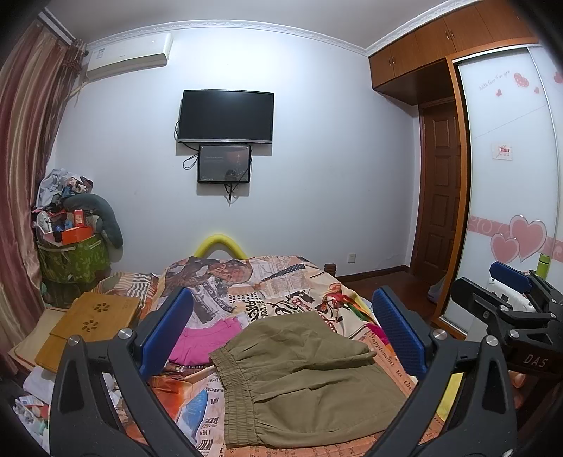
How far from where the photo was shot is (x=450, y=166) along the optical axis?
1.655m

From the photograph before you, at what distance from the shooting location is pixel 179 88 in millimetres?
1358

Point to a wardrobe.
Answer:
[510, 176]

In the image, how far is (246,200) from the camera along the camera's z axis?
67.43 inches

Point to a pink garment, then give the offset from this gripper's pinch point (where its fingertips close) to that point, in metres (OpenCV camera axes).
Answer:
(203,339), offset (-0.245, 0.318, 0.446)

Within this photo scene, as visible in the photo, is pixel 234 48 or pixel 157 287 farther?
pixel 234 48

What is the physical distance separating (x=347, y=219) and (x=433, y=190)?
108.7 centimetres

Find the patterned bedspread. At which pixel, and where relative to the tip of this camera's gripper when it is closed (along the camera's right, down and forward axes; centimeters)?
(281, 281), offset (-0.3, 20.0, 77.1)

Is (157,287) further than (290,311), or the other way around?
(157,287)

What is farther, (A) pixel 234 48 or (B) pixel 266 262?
(A) pixel 234 48

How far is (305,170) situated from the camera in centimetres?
180.0

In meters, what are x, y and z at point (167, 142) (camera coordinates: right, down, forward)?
(-0.904, -0.662, 1.440)

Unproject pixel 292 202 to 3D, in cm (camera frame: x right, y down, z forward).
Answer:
(8.8, -20.3, 182.6)

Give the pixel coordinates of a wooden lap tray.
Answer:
[91, 316]

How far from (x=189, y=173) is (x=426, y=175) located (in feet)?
7.885

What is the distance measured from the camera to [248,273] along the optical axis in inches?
37.93

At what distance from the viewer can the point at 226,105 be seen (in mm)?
1441

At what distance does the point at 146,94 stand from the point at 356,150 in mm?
1979

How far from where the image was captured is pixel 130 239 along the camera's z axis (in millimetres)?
1478

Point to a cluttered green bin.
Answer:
(70, 257)

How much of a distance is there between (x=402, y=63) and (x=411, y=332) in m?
2.200

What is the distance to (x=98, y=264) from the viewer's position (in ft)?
3.928
